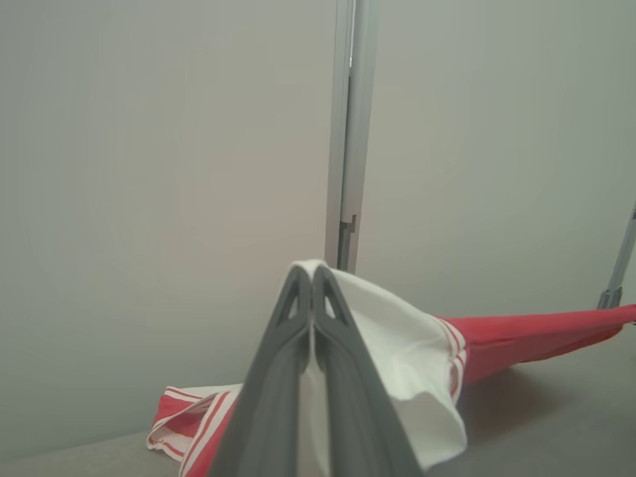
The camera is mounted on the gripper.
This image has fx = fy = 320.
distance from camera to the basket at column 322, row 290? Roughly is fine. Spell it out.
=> Not visible.
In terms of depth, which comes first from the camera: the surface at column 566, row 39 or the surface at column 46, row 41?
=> The surface at column 46, row 41.
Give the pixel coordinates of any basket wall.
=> No basket wall in view.
